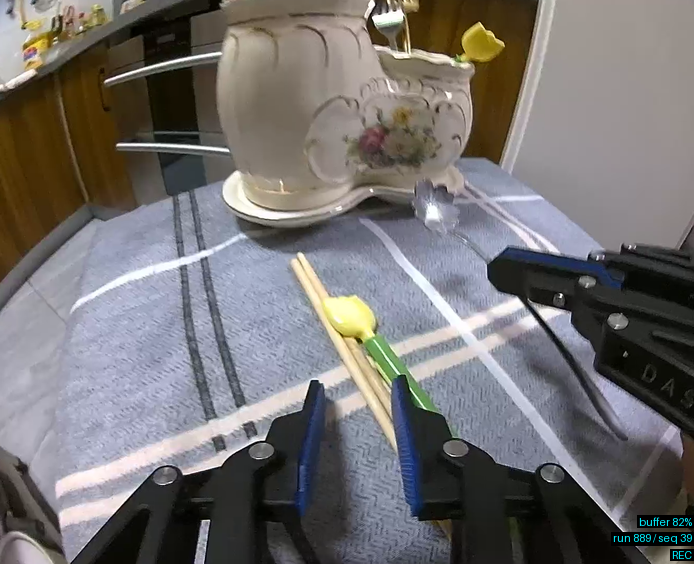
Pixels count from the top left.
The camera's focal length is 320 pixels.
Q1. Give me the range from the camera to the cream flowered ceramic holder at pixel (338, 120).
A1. Approximately 6 inches.

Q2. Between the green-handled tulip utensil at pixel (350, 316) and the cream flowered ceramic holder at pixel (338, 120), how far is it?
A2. Approximately 4 inches.

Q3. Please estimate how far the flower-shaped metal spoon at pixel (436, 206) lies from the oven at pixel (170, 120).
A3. Approximately 31 inches.

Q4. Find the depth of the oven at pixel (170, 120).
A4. Approximately 25 inches.

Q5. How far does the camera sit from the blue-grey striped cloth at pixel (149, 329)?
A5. Approximately 6 inches.

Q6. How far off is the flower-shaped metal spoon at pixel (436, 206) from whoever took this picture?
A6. Approximately 6 inches.

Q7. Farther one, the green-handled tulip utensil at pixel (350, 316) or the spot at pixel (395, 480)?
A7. The green-handled tulip utensil at pixel (350, 316).

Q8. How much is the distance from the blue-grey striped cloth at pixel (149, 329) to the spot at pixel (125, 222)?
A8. Approximately 5 inches.

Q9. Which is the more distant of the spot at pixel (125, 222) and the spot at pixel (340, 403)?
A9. The spot at pixel (125, 222).

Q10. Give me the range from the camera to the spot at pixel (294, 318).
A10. Approximately 6 inches.

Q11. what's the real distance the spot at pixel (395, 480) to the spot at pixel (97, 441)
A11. Approximately 5 inches.

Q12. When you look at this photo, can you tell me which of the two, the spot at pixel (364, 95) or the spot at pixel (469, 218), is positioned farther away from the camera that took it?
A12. The spot at pixel (469, 218).

